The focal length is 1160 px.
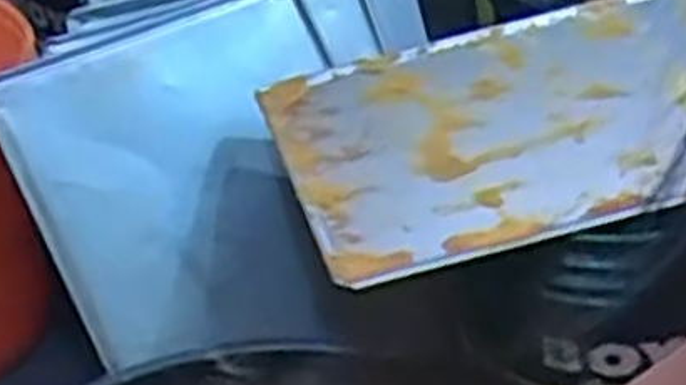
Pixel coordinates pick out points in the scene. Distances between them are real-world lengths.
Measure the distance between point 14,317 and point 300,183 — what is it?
0.41 meters

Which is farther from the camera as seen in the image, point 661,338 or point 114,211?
point 114,211

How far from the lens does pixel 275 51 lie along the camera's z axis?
3.591 feet

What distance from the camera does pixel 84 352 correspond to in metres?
1.22

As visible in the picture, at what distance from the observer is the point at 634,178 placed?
83.3 cm

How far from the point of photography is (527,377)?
0.92 metres

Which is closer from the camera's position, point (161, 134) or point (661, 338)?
point (661, 338)

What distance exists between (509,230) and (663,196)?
0.372ft

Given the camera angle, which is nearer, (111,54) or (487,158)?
(487,158)

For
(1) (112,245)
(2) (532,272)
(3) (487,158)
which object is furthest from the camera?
(1) (112,245)

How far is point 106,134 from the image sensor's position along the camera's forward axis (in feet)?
3.38

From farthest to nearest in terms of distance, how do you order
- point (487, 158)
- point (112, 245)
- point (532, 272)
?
point (112, 245), point (487, 158), point (532, 272)

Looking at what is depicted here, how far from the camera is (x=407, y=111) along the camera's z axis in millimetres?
960

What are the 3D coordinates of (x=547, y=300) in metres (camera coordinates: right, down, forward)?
(0.144, 0.076, 0.819)

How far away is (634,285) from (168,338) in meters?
0.43

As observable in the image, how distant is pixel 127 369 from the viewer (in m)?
1.01

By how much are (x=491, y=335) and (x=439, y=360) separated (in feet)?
0.16

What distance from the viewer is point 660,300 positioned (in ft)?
2.76

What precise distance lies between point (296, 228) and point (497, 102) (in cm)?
23.8

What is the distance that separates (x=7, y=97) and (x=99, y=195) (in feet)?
0.37

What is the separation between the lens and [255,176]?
1.06 m

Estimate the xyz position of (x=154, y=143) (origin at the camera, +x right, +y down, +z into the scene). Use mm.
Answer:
(-169, -44, 1049)

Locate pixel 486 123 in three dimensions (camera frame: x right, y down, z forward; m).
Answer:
(0.115, -0.056, 0.934)
